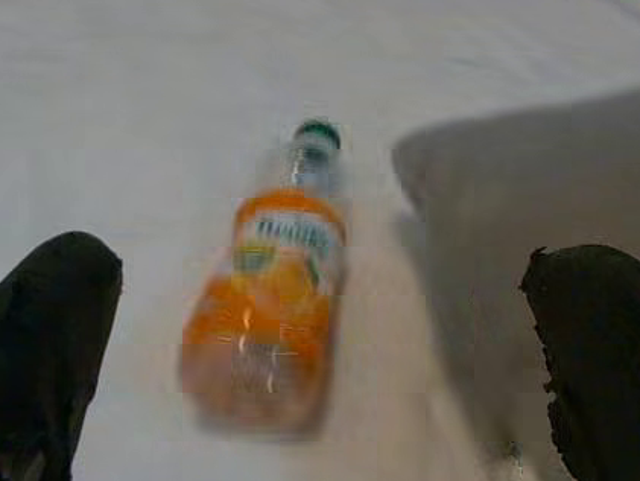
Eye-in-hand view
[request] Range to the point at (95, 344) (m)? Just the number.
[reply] 0.089
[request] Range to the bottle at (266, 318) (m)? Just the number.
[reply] 0.227
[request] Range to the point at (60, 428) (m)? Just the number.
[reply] 0.073
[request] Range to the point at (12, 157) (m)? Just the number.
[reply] 0.378
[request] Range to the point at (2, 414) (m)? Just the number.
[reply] 0.063
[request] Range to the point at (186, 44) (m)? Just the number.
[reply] 0.478
